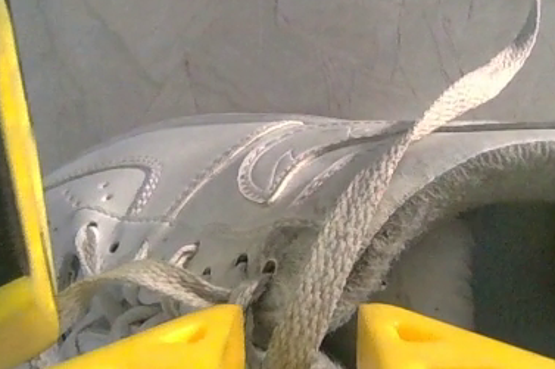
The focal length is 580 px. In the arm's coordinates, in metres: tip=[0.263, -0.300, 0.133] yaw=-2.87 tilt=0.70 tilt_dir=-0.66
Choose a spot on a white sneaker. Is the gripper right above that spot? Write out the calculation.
White sneaker: pixel (296, 218)
Spot straight below the gripper: (307, 332)
Error right in the image ~ -0.012 m
Error up in the image ~ 0.017 m
Image right, in the arm's axes = (cos(yaw), sin(yaw)) = (cos(-2.87), sin(-2.87)) = (-0.963, -0.268)
Image up, in the arm's axes = (-sin(yaw), cos(yaw)) = (0.268, -0.963)
Move = error right * image right + error up * image up = -0.012 * (-0.963, -0.268) + 0.017 * (0.268, -0.963) = (0.016, -0.013) m
Goal = tip + move = (0.263, -0.300) + (0.016, -0.013) = (0.279, -0.313) m
Distance to move = sqrt(0.016**2 + (-0.013)**2) = 0.021 m
Lined up (within 0.02 m)? 0.021 >= 0.02, so no
